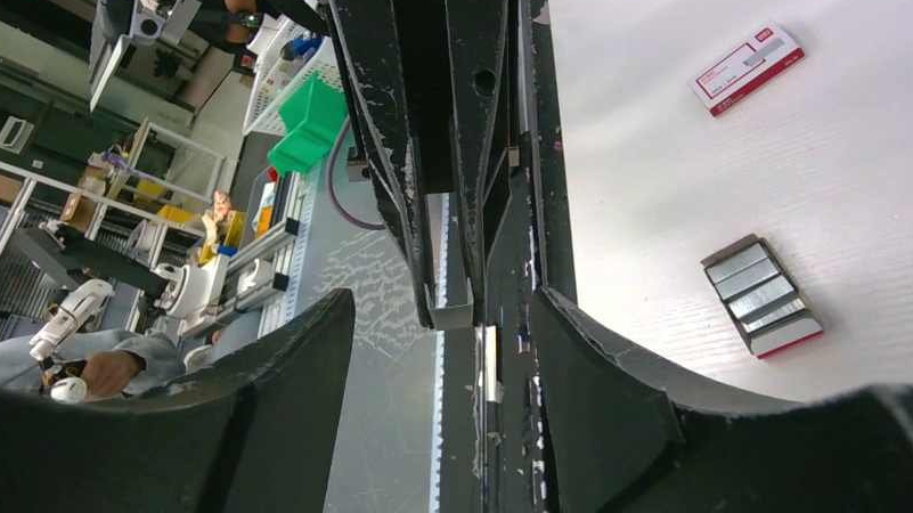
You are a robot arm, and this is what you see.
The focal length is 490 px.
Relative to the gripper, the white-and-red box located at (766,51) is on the right.
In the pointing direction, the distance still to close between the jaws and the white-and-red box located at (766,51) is 250 mm.
